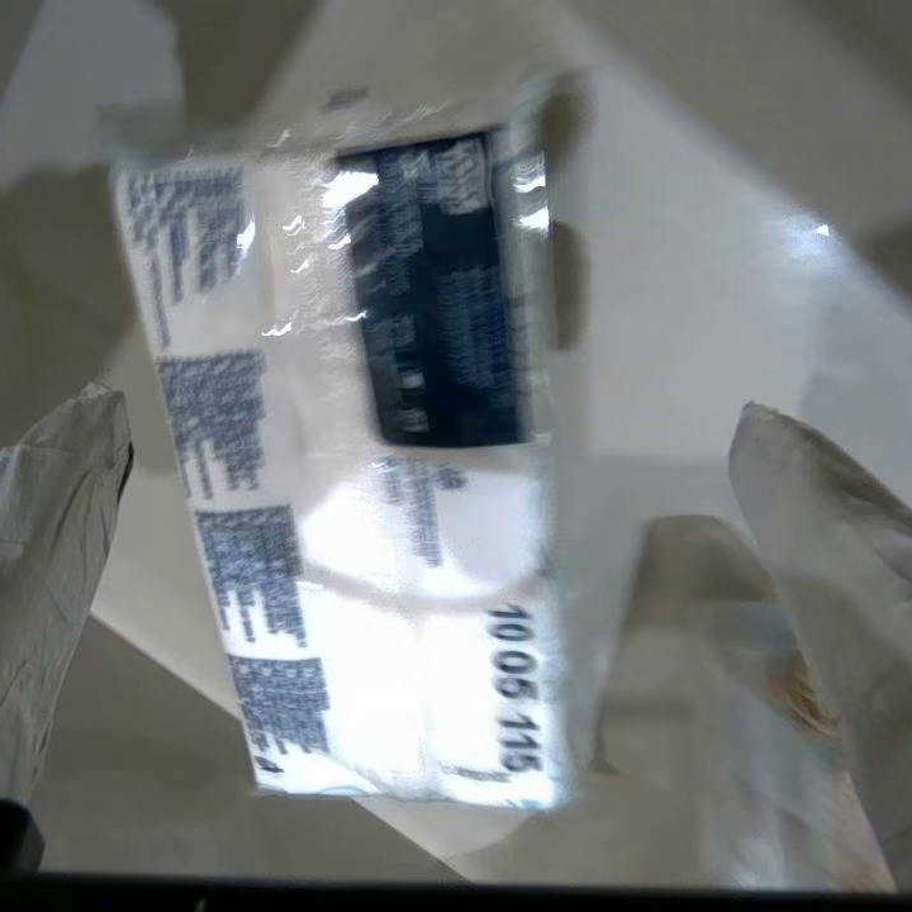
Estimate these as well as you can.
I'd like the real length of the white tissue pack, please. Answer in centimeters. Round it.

19 centimetres, roughly.

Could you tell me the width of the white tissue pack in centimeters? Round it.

Maybe 9 centimetres.

